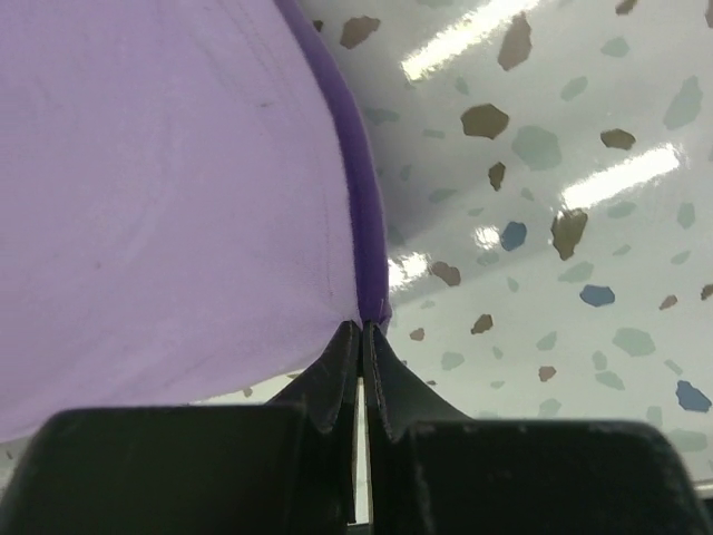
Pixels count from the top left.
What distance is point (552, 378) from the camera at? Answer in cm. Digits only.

24

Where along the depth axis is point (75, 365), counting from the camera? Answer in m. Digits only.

0.32

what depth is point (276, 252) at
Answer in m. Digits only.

0.24

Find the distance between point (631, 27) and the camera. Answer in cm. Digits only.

17

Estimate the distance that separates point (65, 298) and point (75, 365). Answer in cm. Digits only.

6

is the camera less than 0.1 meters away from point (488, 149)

No

